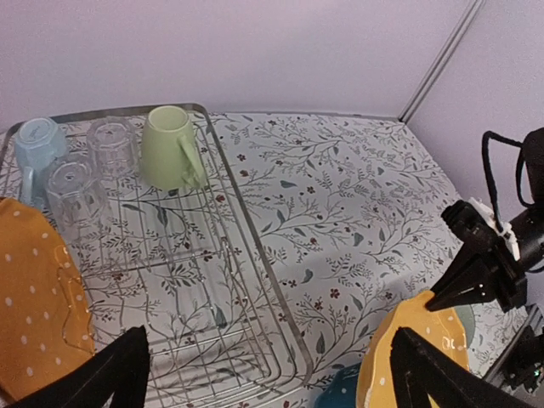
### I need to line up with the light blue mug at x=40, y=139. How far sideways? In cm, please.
Looks like 27.4 cm left.

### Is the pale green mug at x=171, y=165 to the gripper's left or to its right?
From what I can see, left.

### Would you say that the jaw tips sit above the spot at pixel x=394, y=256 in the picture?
No.

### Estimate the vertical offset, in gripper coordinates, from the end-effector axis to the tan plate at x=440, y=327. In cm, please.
Move 16.0 cm down.

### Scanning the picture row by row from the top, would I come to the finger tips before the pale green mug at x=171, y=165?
No.

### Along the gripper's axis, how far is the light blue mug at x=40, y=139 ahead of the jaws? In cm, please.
The light blue mug at x=40, y=139: 20.8 cm.

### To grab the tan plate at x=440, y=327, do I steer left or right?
Right for the tan plate at x=440, y=327.

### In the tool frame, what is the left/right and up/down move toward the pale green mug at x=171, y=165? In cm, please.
It's 13.3 cm left and 3.1 cm down.

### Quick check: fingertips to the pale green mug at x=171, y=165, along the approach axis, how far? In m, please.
0.294 m ahead.

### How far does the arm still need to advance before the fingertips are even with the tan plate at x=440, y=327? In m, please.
Still 0.119 m.

